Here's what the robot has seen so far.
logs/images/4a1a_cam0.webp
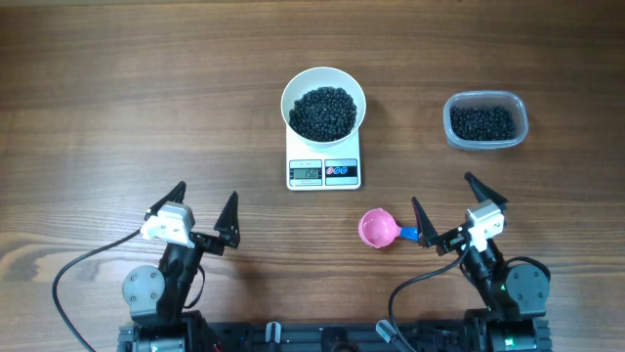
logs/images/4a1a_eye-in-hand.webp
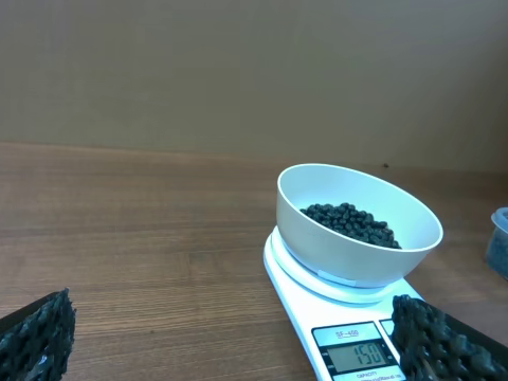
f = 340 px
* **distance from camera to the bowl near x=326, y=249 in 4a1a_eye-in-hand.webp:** 297 millimetres.
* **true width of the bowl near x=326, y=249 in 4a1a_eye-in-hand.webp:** 137 millimetres.
